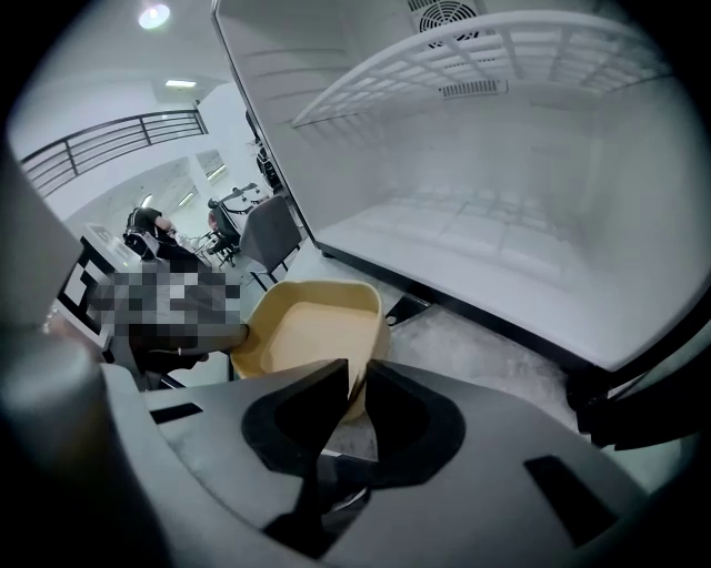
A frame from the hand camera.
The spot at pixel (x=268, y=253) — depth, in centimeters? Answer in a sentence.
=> The camera sees the spot at pixel (x=268, y=253) at a depth of 100.4 cm.
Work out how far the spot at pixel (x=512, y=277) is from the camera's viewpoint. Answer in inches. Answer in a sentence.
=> The camera is separated from the spot at pixel (x=512, y=277) by 4.1 in.
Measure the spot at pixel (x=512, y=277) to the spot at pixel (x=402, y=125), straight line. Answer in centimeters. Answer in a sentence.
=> The segment joining the spot at pixel (x=512, y=277) and the spot at pixel (x=402, y=125) has a length of 29.2 cm.
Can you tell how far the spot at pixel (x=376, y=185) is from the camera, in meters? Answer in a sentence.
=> Looking through the camera, the spot at pixel (x=376, y=185) is about 0.296 m away.
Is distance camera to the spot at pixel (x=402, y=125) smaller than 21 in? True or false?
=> true
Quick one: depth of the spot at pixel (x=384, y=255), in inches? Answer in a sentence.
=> The distance from the camera to the spot at pixel (x=384, y=255) is 7.0 in.
